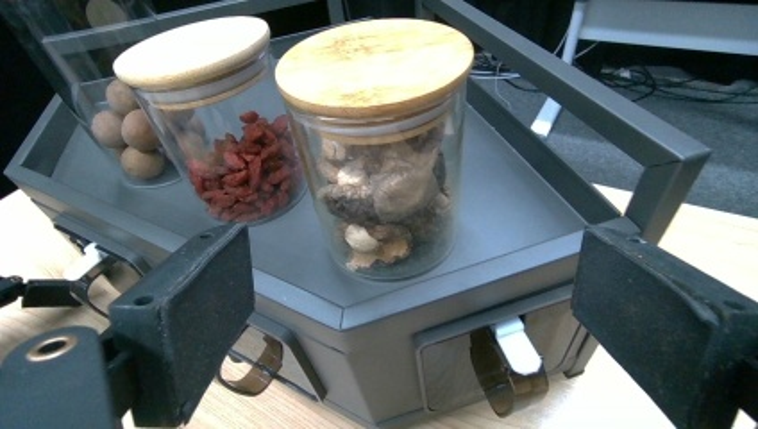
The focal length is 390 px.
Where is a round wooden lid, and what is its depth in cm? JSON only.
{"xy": [379, 67], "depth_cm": 12.6}
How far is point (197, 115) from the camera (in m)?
0.163
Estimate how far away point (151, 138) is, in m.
0.224
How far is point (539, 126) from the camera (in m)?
1.509
